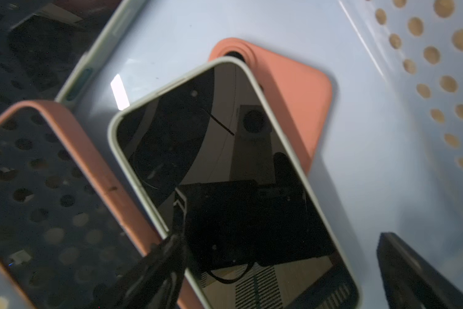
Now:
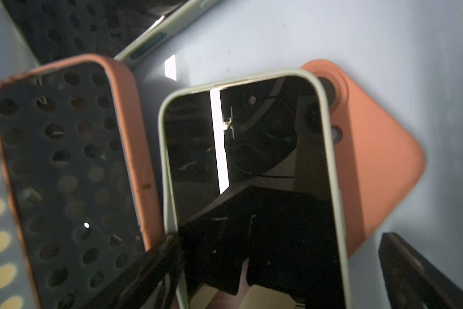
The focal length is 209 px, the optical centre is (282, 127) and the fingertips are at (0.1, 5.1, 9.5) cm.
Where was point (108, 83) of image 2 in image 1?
[50, 128]
